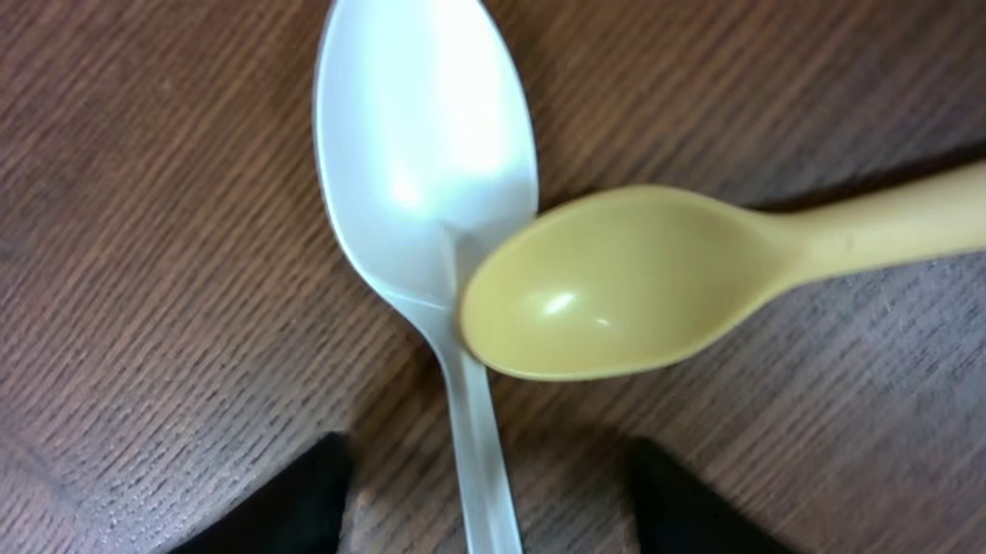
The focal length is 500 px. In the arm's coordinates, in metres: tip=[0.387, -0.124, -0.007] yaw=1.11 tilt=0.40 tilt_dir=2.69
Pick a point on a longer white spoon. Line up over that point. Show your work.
Longer white spoon: at (422, 120)
Going straight down, the gripper lands at: (487, 450)
Error right in the image ≈ -0.012 m
Error up in the image ≈ 0.063 m
Image right, in the arm's axes = (cos(yaw), sin(yaw)) = (cos(1.11), sin(1.11)) = (0.445, 0.896)
Image up, in the arm's axes = (-sin(yaw), cos(yaw)) = (-0.896, 0.445)
Move = error right × image right + error up × image up = -0.012 × (0.445, 0.896) + 0.063 × (-0.896, 0.445) = (-0.062, 0.017) m
Goal = tip + move = (0.387, -0.124) + (-0.062, 0.017) = (0.325, -0.107) m
Length of the move = √((-0.062)² + 0.017²) = 0.064 m
Already lined up (within 0.02 m)? 0.064 ≥ 0.02, so no
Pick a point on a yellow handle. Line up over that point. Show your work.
Yellow handle: at (918, 222)
Going straight down, the gripper lands at: (487, 450)
Error right in the image ≈ 0.078 m
Error up in the image ≈ 0.045 m
Image right, in the arm's axes = (cos(yaw), sin(yaw)) = (cos(1.11), sin(1.11)) = (0.445, 0.896)
Image up, in the arm's axes = (-sin(yaw), cos(yaw)) = (-0.896, 0.445)
Move = error right × image right + error up × image up = 0.078 × (0.445, 0.896) + 0.045 × (-0.896, 0.445) = (-0.006, 0.090) m
Goal = tip + move = (0.387, -0.124) + (-0.006, 0.090) = (0.381, -0.034) m
Length of the move = √((-0.006)² + 0.090²) = 0.090 m
Already lined up (within 0.02 m)? 0.090 ≥ 0.02, so no
